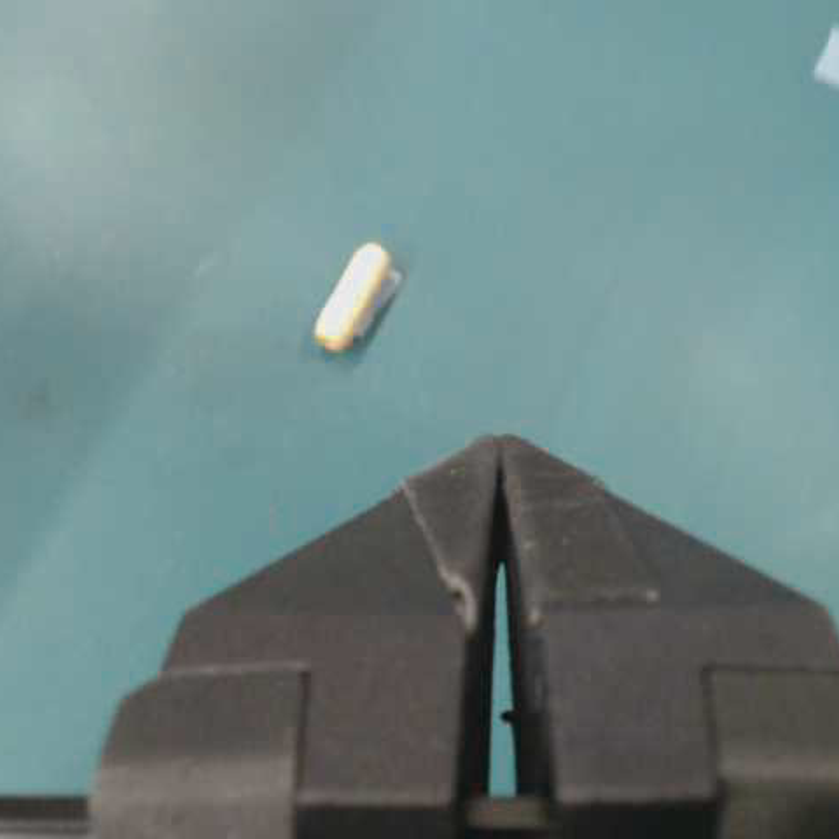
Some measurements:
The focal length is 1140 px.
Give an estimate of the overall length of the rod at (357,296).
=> 2.4 centimeters
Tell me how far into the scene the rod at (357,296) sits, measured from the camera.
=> 22.9 centimeters
